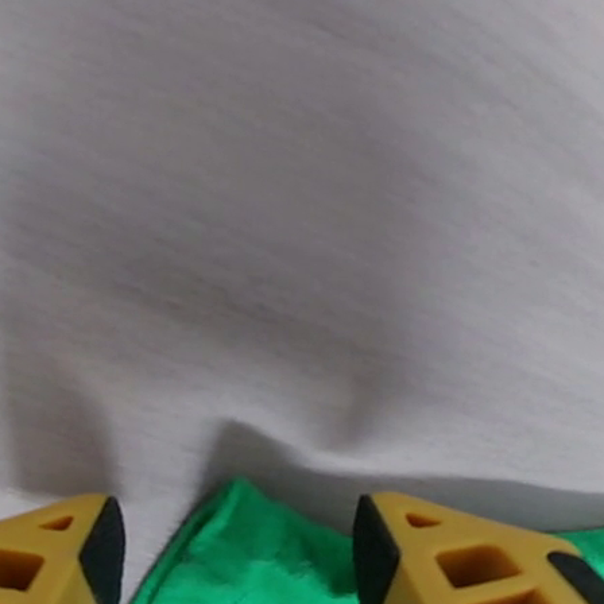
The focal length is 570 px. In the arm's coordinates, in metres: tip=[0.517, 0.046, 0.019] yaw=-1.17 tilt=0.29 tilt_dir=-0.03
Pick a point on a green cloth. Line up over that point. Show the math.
Green cloth: pixel (248, 591)
Going straight down, the gripper lands at: (225, 510)
Offset right in the picture ≈ 0.005 m
Offset up in the picture ≈ -0.023 m
Picture right, in the arm's axes = (cos(yaw), sin(yaw)) = (cos(-1.17), sin(-1.17)) = (0.390, -0.921)
Picture up, in the arm's axes = (-sin(yaw), cos(yaw)) = (0.921, 0.390)
Move = offset right * picture right + offset up * picture up = 0.005 * (0.390, -0.921) + (-0.023) * (0.921, 0.390) = (-0.019, -0.014) m
Goal = tip + move = (0.517, 0.046) + (-0.019, -0.014) = (0.498, 0.032) m
Length of the move = sqrt((-0.019)^2 + (-0.014)^2) = 0.024 m
Already lined up (within 0.02 m)? 0.024 >= 0.02, so no
